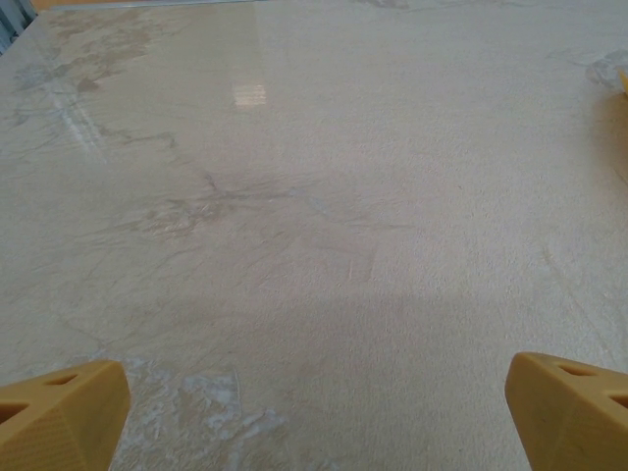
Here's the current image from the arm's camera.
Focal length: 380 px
sensor-to-point at (166, 179) distance	21.9 cm
camera range to the point at (448, 19)	31.6 cm
the point at (382, 214) to the point at (321, 64) straight line	14.7 cm
camera depth of the point at (23, 53)	31.4 cm
distance from the point at (550, 72) to the point at (617, 144)	7.8 cm
camera depth of the point at (617, 144)	21.9 cm
Euclidean distance the point at (23, 53) to the point at (166, 179)	21.7 cm
